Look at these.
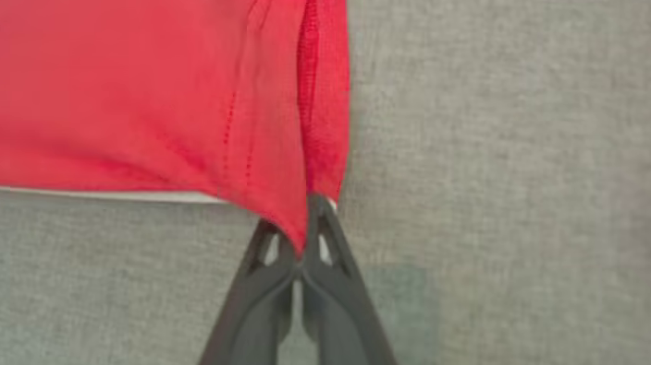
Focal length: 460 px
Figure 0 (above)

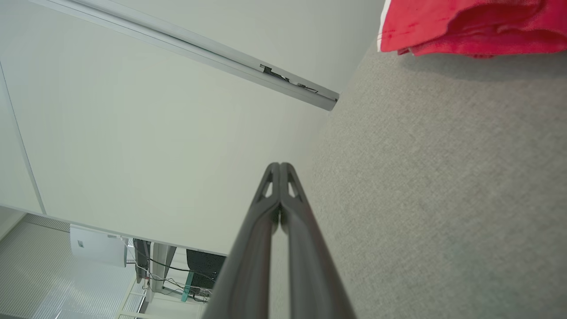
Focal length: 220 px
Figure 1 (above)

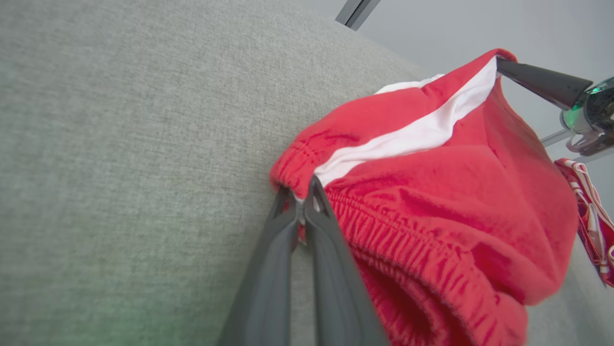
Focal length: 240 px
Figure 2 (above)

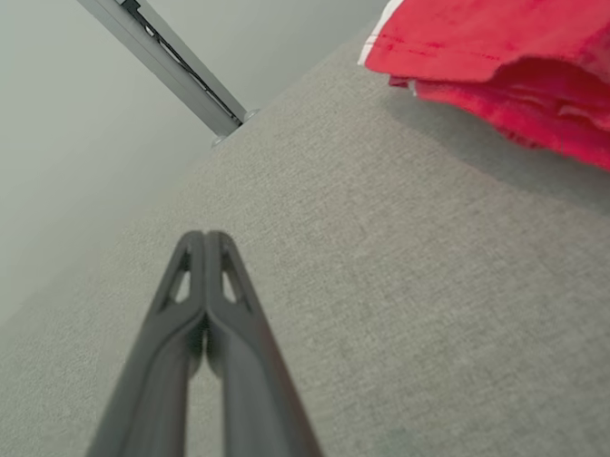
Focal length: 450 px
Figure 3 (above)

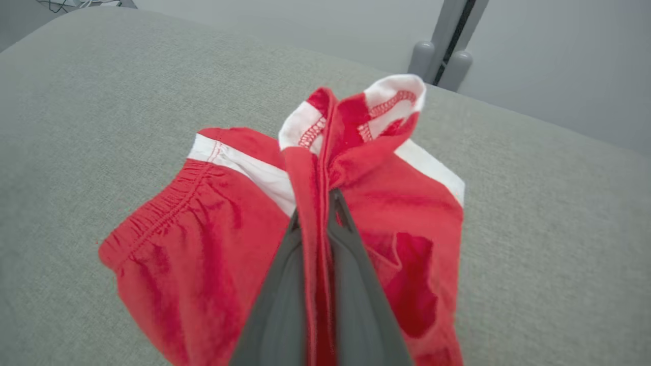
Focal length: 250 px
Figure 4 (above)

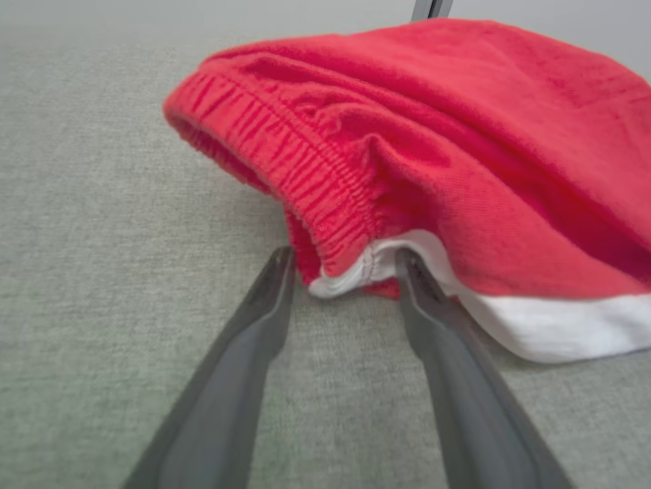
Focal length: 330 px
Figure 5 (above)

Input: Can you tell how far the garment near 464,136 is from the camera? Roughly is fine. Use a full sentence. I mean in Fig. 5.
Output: The depth of the garment near 464,136 is 4 inches.
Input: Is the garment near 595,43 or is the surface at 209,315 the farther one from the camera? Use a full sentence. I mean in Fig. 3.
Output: Given the garment near 595,43 and the surface at 209,315, the farther one from the lens is the garment near 595,43.
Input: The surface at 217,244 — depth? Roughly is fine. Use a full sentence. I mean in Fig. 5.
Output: The camera is separated from the surface at 217,244 by 5 inches.
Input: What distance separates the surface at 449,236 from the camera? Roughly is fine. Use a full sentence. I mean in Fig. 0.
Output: Looking through the camera, the surface at 449,236 is about 5 inches away.
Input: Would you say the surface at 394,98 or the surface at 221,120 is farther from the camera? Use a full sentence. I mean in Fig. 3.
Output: When the surface at 394,98 and the surface at 221,120 are compared by camera distance, the farther is the surface at 221,120.
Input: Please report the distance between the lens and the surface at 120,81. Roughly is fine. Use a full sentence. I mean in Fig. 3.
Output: Measured from the camera, the surface at 120,81 is 24 inches away.
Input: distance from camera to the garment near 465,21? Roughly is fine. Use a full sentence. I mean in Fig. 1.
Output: From where the picture was taken, the garment near 465,21 is about 5 inches away.
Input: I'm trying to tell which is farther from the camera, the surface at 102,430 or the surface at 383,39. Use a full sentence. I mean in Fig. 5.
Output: Checking the surface at 102,430 against the surface at 383,39, the farther from the camera turns out to be the surface at 383,39.
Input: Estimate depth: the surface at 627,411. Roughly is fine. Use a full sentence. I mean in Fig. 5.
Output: The depth at the surface at 627,411 is 4 inches.
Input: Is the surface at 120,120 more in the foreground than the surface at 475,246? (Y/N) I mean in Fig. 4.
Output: N
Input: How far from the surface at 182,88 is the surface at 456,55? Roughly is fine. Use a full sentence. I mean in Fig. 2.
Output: The distance separating the surface at 456,55 and the surface at 182,88 is roughly 29 inches.
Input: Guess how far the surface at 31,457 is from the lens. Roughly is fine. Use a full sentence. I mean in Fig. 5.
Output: The surface at 31,457 has a depth from the camera of 3 inches.
